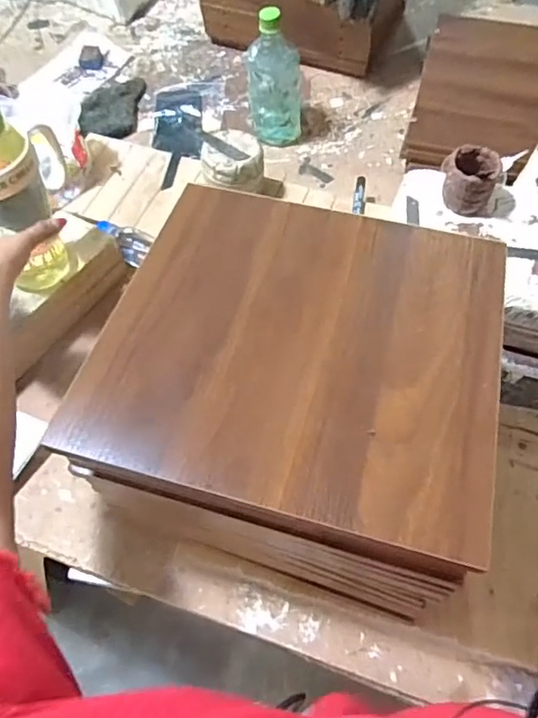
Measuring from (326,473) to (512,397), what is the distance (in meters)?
0.408

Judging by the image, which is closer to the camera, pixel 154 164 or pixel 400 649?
pixel 400 649

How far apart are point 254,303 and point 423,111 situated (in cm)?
61.4

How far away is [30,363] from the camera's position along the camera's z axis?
70.5 centimetres

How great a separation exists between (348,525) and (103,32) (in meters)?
1.151

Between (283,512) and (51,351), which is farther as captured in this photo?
(51,351)

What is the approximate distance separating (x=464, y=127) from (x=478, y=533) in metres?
0.724

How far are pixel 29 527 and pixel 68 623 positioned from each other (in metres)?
0.938

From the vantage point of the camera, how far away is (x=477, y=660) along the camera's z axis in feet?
1.777

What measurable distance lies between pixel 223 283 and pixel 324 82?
718 millimetres

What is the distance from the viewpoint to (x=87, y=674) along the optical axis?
4.343ft

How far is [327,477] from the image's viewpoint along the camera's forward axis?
0.396 meters

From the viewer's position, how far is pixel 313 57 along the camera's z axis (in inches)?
40.21

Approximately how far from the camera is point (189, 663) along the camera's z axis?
130.0 cm

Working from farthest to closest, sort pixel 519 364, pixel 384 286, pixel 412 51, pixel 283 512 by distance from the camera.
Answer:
pixel 412 51
pixel 519 364
pixel 384 286
pixel 283 512

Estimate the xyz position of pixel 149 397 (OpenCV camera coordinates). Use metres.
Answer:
(-0.095, 0.030, 0.435)

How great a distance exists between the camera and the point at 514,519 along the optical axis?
615mm

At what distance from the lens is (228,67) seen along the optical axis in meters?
1.060

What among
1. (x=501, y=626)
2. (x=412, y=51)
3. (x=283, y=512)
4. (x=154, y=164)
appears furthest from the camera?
(x=412, y=51)

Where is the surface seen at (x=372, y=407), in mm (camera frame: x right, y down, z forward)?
(81, 38, 430)

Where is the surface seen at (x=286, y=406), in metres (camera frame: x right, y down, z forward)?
(0.014, 0.037, 0.426)

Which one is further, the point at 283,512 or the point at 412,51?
the point at 412,51

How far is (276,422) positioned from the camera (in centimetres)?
41.9
